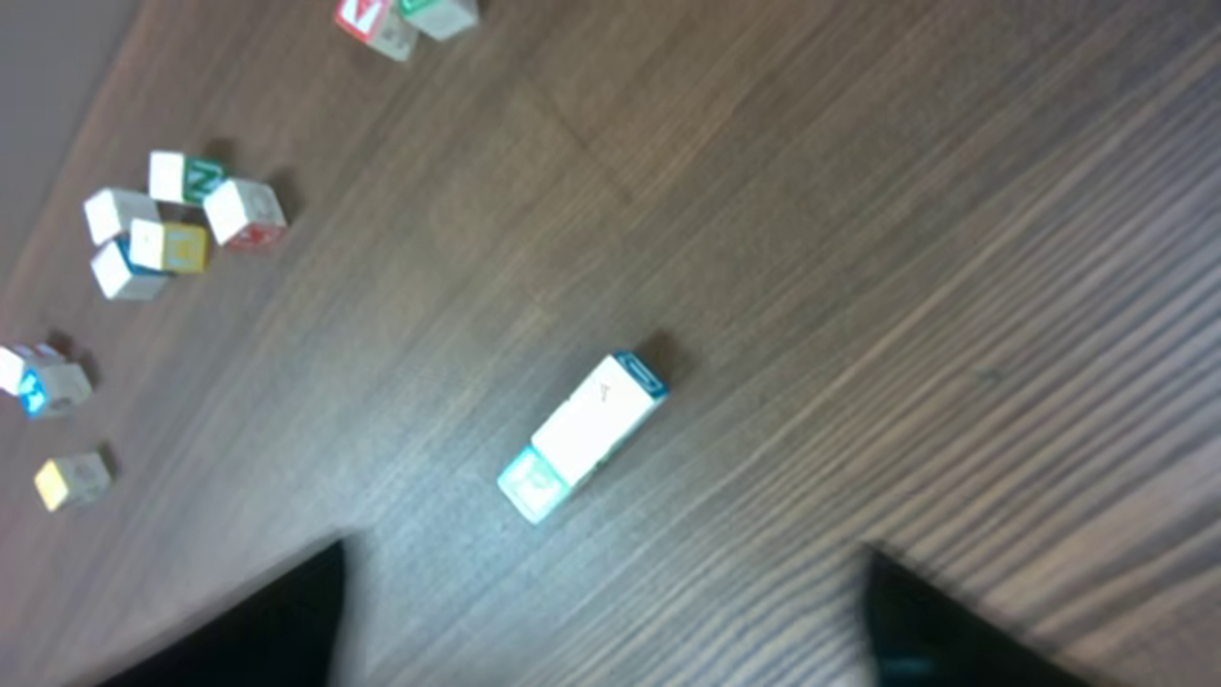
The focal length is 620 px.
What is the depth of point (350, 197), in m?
0.376
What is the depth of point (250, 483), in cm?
41.9
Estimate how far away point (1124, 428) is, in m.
0.239
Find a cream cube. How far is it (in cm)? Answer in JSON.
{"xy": [117, 207], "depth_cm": 41.3}
